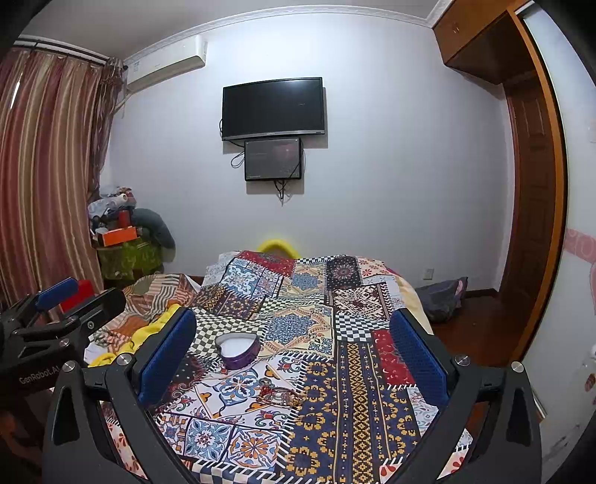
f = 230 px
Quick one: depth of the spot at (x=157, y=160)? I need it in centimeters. Looks like 163.6 cm.
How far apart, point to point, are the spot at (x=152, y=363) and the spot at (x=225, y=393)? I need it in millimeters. Roughly 321 mm in a straight line.
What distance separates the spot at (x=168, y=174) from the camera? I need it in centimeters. Approximately 165.5 cm.
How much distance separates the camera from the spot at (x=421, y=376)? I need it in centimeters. About 7.4 cm.
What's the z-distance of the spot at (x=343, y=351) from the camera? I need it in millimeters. I'd estimate 446 mm.
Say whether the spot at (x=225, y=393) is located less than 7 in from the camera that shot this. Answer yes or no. no
